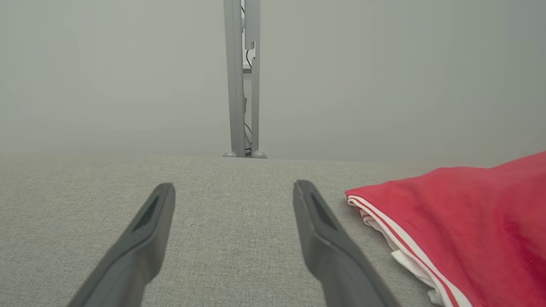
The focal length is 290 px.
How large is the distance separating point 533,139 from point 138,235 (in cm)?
85.9

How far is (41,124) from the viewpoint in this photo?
682 mm

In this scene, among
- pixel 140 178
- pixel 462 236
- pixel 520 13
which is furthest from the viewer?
pixel 520 13

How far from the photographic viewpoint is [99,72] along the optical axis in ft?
2.04

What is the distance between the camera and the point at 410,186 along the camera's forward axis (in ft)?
1.00

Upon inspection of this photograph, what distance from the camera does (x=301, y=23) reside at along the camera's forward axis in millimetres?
588

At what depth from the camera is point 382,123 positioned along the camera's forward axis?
0.69 metres

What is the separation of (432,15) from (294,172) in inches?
17.40

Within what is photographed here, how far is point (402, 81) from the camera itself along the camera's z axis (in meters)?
0.64

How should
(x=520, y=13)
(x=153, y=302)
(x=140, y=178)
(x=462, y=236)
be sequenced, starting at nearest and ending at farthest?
1. (x=153, y=302)
2. (x=462, y=236)
3. (x=140, y=178)
4. (x=520, y=13)

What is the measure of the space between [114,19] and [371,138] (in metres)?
0.63

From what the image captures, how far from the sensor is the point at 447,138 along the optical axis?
701mm

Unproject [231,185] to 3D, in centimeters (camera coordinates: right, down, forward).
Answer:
(-5.0, 3.8, 34.6)

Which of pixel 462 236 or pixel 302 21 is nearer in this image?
pixel 462 236

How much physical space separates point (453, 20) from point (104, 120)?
0.78 m

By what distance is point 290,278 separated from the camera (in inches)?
9.34

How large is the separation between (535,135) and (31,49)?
3.742 feet

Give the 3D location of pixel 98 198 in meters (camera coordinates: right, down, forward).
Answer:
(-0.200, 0.053, 0.314)

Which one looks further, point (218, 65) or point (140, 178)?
point (218, 65)

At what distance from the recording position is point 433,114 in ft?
2.22

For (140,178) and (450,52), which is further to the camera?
(450,52)

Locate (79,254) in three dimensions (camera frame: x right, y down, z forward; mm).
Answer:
(-169, 90, 239)

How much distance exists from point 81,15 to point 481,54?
824 mm
